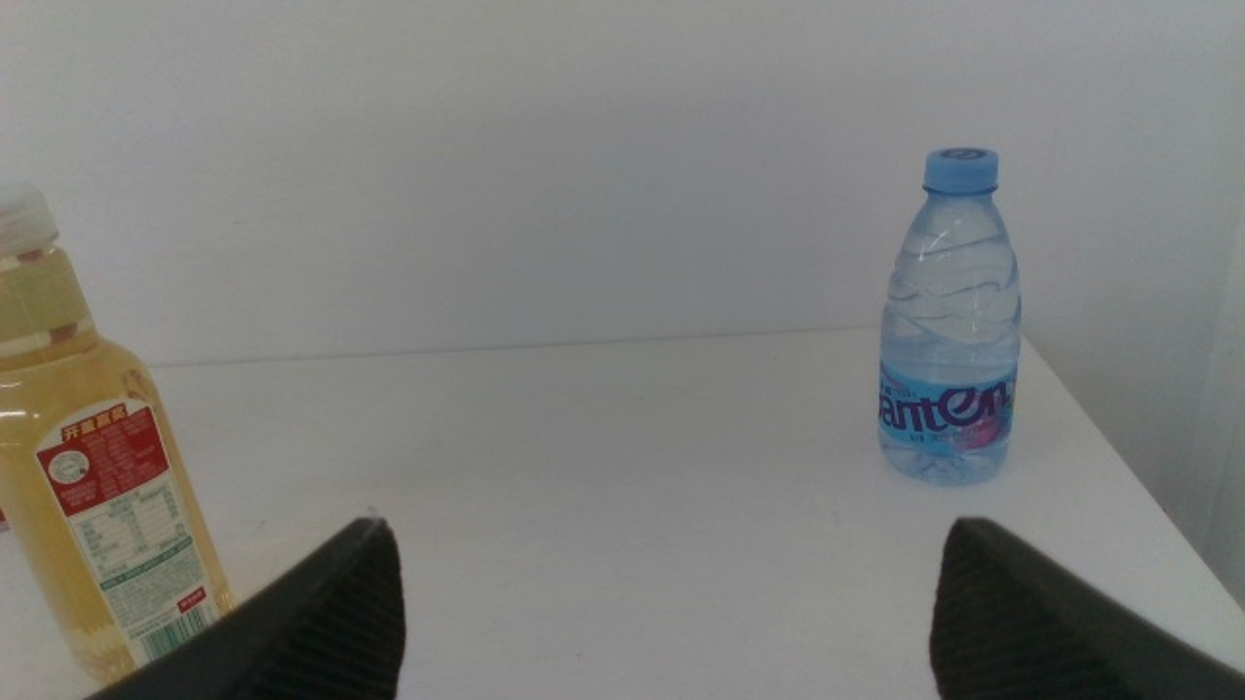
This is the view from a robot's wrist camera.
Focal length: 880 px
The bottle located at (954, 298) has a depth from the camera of 41.5 cm.
